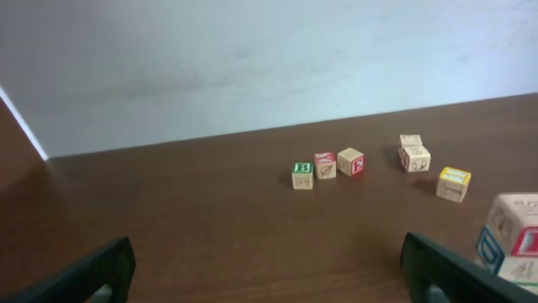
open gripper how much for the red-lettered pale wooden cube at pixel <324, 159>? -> About 0.032m
